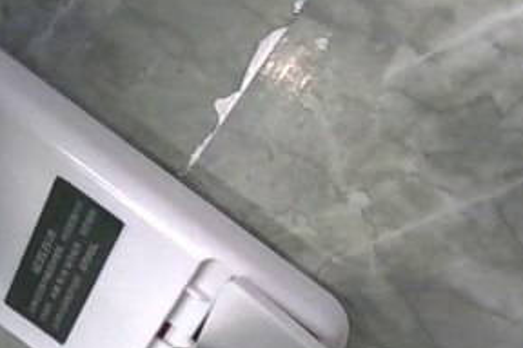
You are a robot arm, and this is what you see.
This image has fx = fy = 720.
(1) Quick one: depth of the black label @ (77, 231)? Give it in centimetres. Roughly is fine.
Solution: 15 cm
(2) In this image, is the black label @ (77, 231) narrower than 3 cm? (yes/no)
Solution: yes
